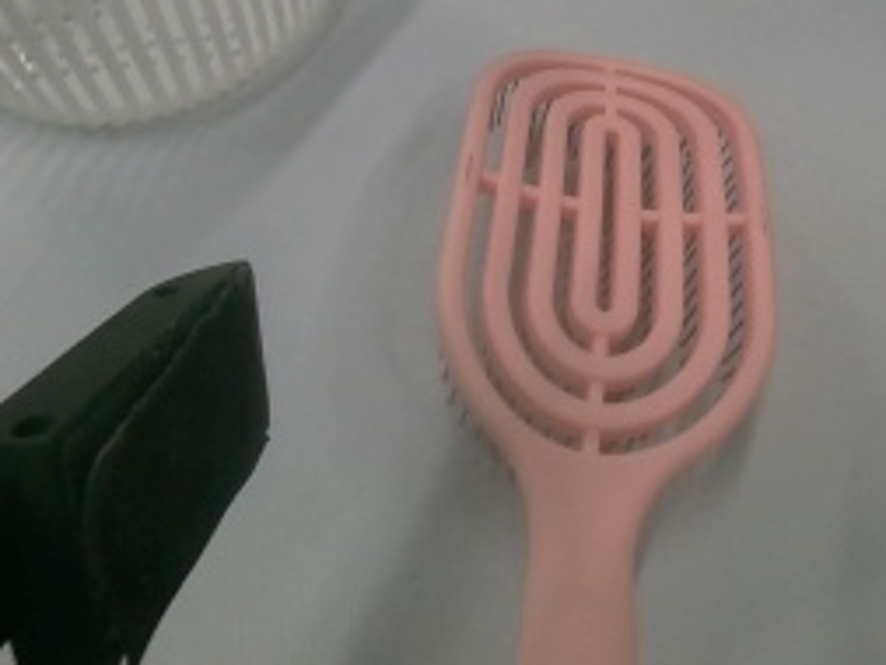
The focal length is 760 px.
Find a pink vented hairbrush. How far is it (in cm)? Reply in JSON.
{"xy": [607, 281], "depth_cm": 16.6}
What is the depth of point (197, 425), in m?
0.074
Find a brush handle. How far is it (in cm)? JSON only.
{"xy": [586, 533], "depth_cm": 14.1}
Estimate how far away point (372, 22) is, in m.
0.247
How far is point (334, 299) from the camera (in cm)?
19.0
